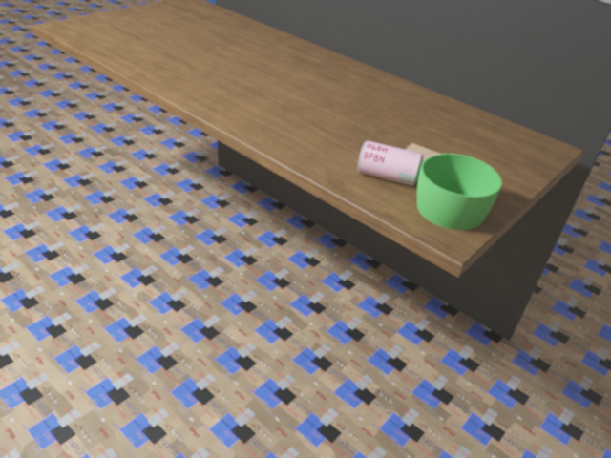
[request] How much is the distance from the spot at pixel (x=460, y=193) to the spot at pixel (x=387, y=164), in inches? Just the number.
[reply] 6.3
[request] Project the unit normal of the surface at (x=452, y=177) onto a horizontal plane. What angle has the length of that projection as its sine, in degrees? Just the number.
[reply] 82
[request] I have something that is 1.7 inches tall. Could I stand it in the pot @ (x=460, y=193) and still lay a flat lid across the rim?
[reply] Yes.
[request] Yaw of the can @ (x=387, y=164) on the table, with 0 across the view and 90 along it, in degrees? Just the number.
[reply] 18
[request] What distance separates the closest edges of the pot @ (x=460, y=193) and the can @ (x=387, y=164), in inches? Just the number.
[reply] 0.5
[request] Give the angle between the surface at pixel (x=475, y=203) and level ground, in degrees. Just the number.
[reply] 88
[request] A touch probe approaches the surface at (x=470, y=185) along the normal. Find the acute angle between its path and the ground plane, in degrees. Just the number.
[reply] 9
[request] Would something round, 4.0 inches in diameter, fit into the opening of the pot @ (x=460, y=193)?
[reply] Yes.
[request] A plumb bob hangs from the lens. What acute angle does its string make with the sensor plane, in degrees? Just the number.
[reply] 38
